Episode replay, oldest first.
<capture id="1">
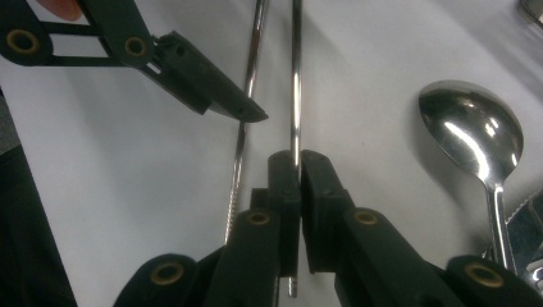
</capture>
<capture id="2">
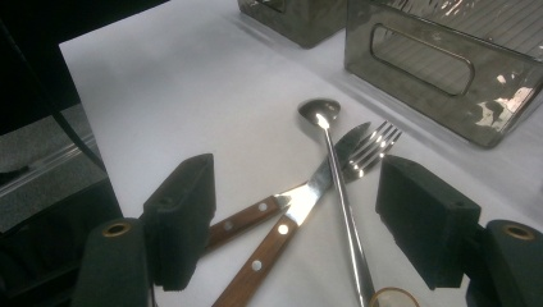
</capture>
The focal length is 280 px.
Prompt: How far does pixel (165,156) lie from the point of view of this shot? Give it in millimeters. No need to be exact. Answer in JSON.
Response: {"answer_mm": 248}

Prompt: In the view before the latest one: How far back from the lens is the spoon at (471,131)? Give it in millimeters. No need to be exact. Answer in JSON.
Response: {"answer_mm": 116}

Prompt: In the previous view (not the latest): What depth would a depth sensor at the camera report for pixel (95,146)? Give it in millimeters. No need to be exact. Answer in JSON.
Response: {"answer_mm": 138}

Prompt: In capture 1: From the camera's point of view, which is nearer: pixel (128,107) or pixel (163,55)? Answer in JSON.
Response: {"answer": "pixel (163,55)"}

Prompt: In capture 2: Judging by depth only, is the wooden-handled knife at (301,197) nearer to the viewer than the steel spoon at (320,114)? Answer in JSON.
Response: {"answer": true}

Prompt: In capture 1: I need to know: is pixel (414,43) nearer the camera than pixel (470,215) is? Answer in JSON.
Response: {"answer": false}

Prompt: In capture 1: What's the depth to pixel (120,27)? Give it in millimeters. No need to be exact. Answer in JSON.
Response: {"answer_mm": 77}

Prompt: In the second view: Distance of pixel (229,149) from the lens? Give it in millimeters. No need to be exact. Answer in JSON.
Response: {"answer_mm": 243}

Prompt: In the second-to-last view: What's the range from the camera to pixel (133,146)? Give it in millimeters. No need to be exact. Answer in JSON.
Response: {"answer_mm": 136}

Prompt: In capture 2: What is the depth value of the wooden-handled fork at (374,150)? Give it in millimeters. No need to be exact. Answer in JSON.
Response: {"answer_mm": 215}

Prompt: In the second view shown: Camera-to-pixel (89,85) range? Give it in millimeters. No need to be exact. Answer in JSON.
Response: {"answer_mm": 333}

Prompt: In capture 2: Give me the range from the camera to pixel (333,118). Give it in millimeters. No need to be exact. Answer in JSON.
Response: {"answer_mm": 242}

